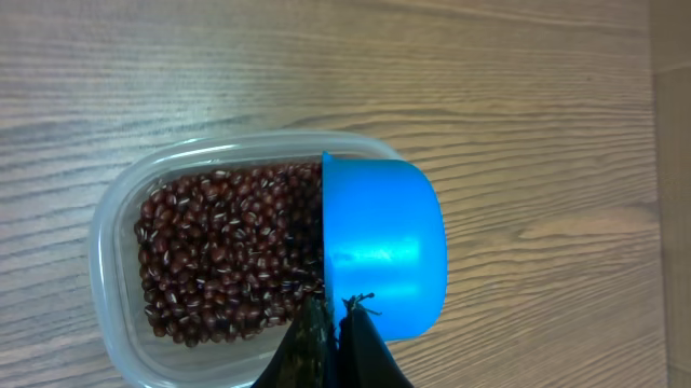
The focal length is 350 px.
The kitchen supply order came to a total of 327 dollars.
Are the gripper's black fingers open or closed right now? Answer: The gripper looks closed, with its fingers together.
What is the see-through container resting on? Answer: A wood-grain surface
Is distance camera to the small dark red-brown beans at column 226, row 253 smaller than 4 inches? Return a boolean. Answer: False
Pixel column 415, row 294 — depth? Round it. Spell it out. Answer: Five inches.
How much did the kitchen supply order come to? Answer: 327 dollars
Checking: how far is the small blue plastic scoop at column 384, row 253 from my camera right now? Round it. Spell it out. Answer: Five inches.
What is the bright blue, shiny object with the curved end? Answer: It looks like a blue plastic scoop.
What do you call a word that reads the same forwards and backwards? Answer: A word that reads the same both ways is called a palindrome.
